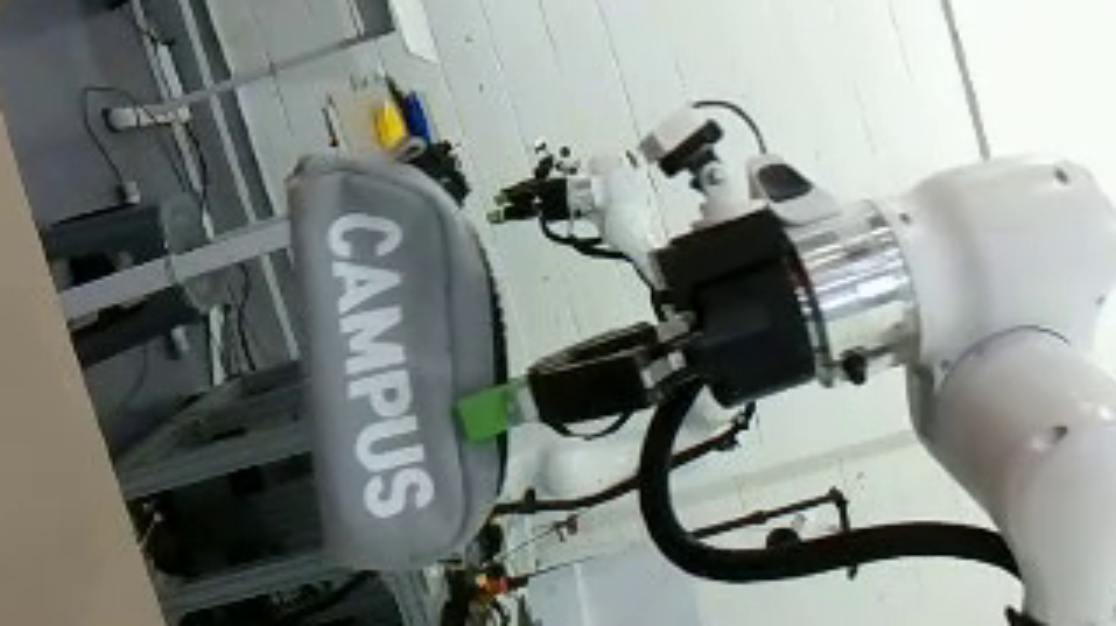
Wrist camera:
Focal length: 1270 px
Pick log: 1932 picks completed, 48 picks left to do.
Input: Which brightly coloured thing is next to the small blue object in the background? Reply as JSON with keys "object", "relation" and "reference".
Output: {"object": "yellow object", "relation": "next to", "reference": "blue object"}
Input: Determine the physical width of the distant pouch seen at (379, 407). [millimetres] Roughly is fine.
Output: about 102 mm
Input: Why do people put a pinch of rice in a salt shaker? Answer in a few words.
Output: To absorb moisture and prevent clumping
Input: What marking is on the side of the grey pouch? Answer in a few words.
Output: The word CAMPUS in white capitals
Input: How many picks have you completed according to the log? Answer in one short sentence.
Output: I have completed 1932 picks.
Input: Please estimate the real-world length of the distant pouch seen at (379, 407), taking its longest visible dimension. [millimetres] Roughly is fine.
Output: about 206 mm
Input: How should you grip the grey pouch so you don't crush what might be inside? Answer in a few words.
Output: Gently, with a light but steady squeeze
